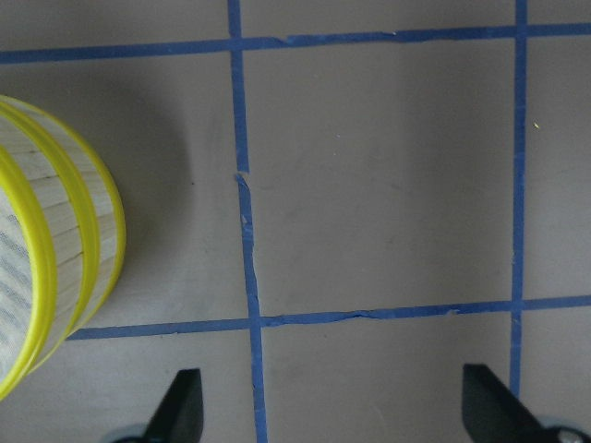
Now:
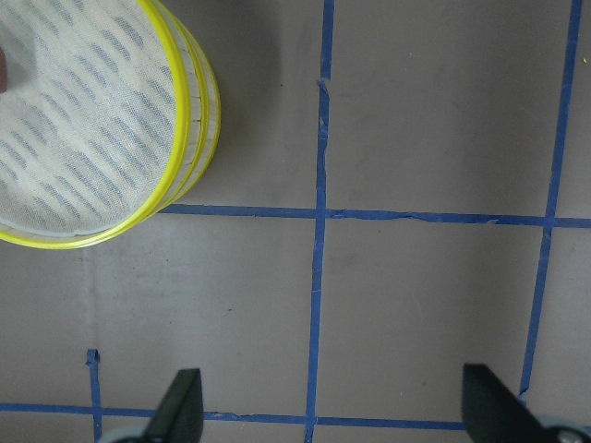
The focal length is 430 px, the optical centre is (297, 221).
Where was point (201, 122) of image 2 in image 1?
[84, 253]
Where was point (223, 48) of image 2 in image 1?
[119, 146]
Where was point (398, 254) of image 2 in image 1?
[350, 359]
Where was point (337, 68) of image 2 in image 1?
[255, 158]
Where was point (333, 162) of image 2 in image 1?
[263, 264]
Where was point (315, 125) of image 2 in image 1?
[237, 223]
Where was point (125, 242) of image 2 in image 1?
[27, 377]
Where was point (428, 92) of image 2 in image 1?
[362, 176]
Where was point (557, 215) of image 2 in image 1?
[524, 297]
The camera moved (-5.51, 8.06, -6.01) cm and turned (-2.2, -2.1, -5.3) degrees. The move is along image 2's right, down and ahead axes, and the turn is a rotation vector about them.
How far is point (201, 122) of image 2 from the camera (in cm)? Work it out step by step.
In image 1: (84, 253)
Lens distortion: small
Corrected for the turn = (84, 253) rotated by (2.2, 2.1, 5.3) degrees = (102, 217)
Shift in x = 102 − 201 = -99 px
Pixels from centre = 102 − 297 = -195 px
Depth = (focal length × move right − pixels from centre × move ahead) ÷ shift = (430 × (-5.51) − (-195) × (-6.01)) ÷ (-99) = (-2369.3 − 1171.95) ÷ (-99) = -3541.25 ÷ (-99) = 35.8 cm
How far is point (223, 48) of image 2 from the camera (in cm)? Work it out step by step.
In image 1: (119, 146)
Lens distortion: small
Corrected for the turn = (119, 146) rotated by (2.2, 2.1, 5.3) degrees = (144, 115)
Shift in x = 144 − 223 = -79 px
Pixels from centre = 144 − 297 = -153 px
Depth = (focal length × move right − pixels from centre × move ahead) ÷ shift = (430 × (-5.51) − (-153) × (-6.01)) ÷ (-79) = (-2369.3 − 919.53) ÷ (-79) = -3288.83 ÷ (-79) = 41.6 cm
